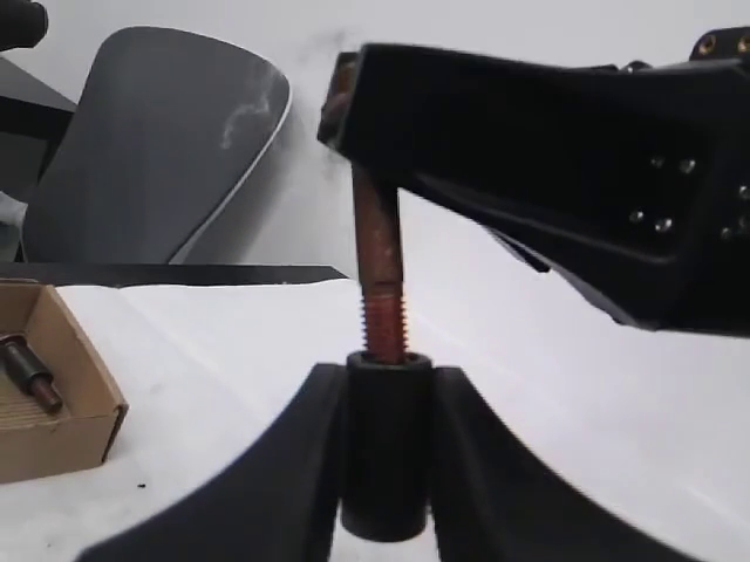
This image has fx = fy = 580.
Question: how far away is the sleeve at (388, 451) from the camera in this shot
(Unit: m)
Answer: 0.107 meters

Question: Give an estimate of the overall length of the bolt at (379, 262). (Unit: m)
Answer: 0.036 meters

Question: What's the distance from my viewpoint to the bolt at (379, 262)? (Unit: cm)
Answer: 11.1 centimeters

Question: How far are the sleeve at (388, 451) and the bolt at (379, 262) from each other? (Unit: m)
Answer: 0.035 meters

